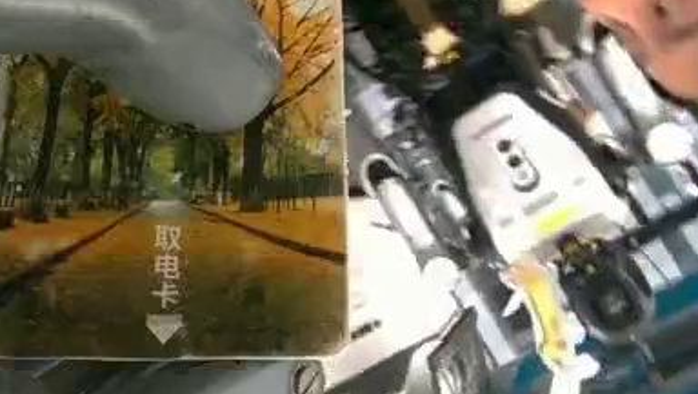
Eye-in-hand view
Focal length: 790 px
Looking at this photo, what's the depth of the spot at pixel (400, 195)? about 6.5 feet
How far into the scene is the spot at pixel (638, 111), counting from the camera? about 6.1 feet
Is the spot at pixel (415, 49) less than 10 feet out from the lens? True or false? true
